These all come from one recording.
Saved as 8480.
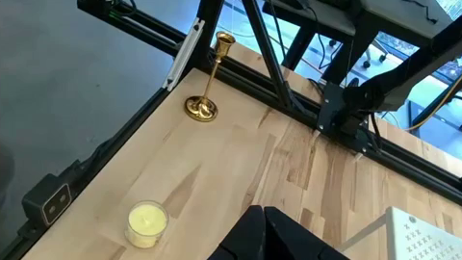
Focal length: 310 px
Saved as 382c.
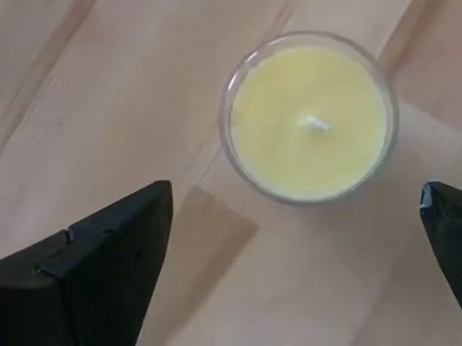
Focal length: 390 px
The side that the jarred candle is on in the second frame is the right.
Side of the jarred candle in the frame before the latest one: left.
